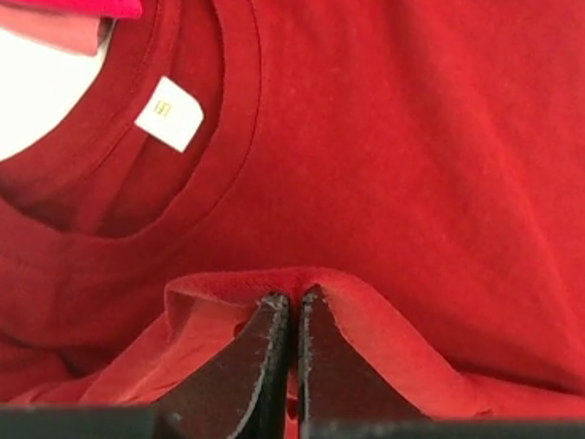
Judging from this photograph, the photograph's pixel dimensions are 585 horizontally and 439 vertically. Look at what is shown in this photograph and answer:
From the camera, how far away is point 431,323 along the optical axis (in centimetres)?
35.1

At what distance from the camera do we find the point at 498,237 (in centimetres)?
35.3

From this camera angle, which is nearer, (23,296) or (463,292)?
(23,296)

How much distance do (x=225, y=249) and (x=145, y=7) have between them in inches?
4.69

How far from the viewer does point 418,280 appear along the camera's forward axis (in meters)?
0.345

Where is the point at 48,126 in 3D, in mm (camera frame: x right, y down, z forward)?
(-109, -41, 283)

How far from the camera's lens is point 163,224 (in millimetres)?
301

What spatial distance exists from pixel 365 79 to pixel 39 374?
21.7cm

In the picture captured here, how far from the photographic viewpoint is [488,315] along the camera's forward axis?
362 mm

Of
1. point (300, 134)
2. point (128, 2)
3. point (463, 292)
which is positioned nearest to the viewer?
point (128, 2)

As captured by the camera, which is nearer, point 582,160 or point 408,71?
point 408,71

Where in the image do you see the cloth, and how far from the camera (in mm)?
(475, 110), 336 mm

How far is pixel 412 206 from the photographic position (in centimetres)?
33.7

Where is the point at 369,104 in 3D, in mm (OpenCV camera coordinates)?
(40, -59, 322)

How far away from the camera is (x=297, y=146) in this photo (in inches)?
12.41

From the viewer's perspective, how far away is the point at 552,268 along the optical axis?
368mm

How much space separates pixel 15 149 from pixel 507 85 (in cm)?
25.5

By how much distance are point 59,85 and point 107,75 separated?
2.1 cm
